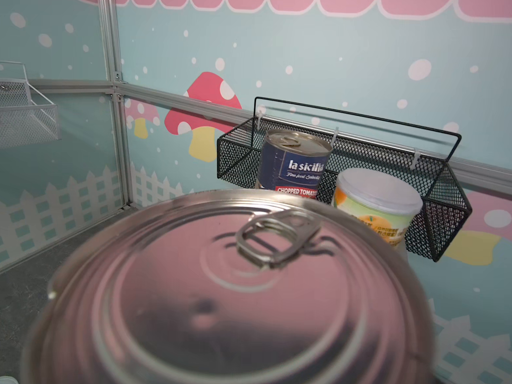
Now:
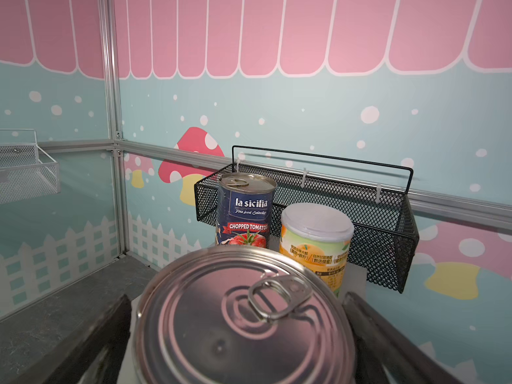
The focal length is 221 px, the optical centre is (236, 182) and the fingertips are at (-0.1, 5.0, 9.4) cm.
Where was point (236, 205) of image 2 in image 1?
[289, 168]
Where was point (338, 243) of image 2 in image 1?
[408, 216]
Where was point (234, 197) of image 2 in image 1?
[288, 158]
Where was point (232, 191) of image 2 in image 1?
[287, 152]
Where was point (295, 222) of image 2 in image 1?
[360, 191]
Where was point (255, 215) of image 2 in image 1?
[308, 180]
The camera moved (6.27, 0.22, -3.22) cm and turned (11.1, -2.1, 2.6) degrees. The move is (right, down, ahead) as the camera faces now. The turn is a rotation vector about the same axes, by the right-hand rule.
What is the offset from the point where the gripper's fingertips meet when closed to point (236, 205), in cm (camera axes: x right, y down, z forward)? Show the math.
Match in image 1: (289, 168)
Lens distortion: small
Corrected for the turn = (289, 168) rotated by (-11.1, 2.1, -2.6) degrees = (298, 208)
Parallax in x = 298 - 236 = 62 px
Pixels from centre = 298 - 236 = 62 px
Depth = (focal length * move right - pixels from centre * move ahead) / parallax = (221 * 6.27 - 62 * (-3.22)) / 62 = (1385.67 - (-199.64)) / 62 = 1585.31 / 62 = 25.6 cm
Right of the camera: about 0.1 cm
Down from the camera: about 2.5 cm
Offset = (right, down, depth) - fingertips = (0.1, 2.5, 25.6) - (-0.1, 5.0, 9.4) = (0.2, -2.5, 16.2) cm
Between the fingers? no
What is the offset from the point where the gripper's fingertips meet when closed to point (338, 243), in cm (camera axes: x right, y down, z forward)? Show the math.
Match in image 1: (408, 216)
Lens distortion: small
Corrected for the turn = (408, 216) rotated by (-11.1, 2.1, -2.6) degrees = (433, 255)
Parallax in x = 433 - 338 = 95 px
Pixels from centre = 433 - 236 = 197 px
Depth = (focal length * move right - pixels from centre * move ahead) / parallax = (221 * 6.27 - 197 * (-3.22)) / 95 = (1385.67 - (-634.34)) / 95 = 2020.01 / 95 = 21.3 cm
Right of the camera: about 9.9 cm
Down from the camera: about 5.5 cm
Offset = (right, down, depth) - fingertips = (9.9, 5.5, 21.3) - (-0.1, 5.0, 9.4) = (10.0, 0.5, 11.9) cm
Between the fingers? no
